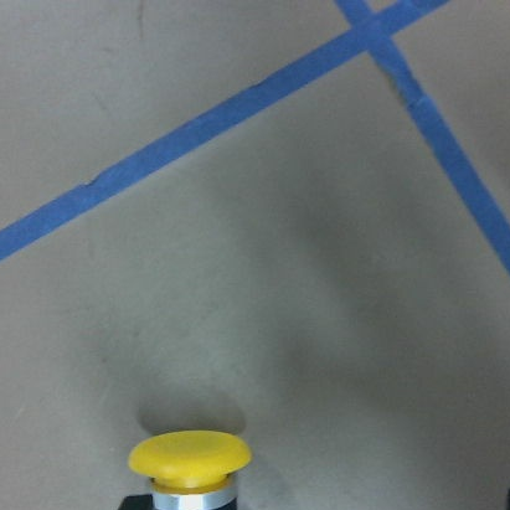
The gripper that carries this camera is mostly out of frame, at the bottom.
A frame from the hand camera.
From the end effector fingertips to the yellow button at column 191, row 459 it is forty-two millimetres.
